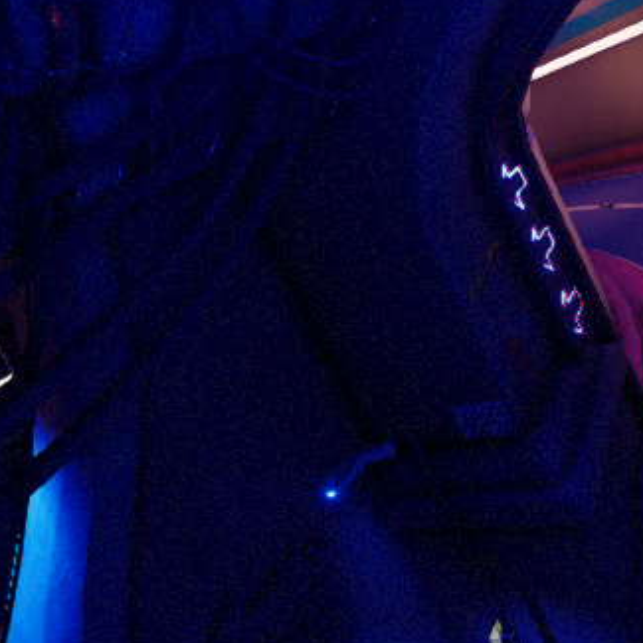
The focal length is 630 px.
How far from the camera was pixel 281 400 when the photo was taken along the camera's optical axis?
10.6 m

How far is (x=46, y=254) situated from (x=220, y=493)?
5420 mm

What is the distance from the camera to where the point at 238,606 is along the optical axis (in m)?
9.33

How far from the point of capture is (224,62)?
254 inches

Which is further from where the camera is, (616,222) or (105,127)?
(616,222)

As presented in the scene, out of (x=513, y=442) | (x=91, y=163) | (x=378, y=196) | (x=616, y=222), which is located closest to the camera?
(x=91, y=163)

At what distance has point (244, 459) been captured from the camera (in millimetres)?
9835

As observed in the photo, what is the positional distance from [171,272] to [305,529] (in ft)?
21.0

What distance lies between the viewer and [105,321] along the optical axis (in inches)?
186

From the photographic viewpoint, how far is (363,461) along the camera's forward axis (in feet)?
28.4

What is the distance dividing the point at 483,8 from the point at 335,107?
253cm

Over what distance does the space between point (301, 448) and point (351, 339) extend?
194 centimetres

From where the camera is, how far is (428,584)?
487 inches

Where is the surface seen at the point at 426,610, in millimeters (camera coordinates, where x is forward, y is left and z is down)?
(12278, -1889, 4976)

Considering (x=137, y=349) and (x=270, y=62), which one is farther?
(x=137, y=349)

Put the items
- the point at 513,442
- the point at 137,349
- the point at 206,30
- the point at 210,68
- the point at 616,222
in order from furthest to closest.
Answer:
the point at 616,222, the point at 513,442, the point at 137,349, the point at 210,68, the point at 206,30

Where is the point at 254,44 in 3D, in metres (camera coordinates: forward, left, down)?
(6.28, 0.71, -2.93)

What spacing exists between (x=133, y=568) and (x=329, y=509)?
3.57 m

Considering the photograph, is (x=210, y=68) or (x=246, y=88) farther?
(x=246, y=88)

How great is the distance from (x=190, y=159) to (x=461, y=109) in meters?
5.25

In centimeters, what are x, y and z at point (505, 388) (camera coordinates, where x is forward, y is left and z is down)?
(1004, -286, 96)

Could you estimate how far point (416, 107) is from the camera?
845 cm

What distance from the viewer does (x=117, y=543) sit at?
785cm
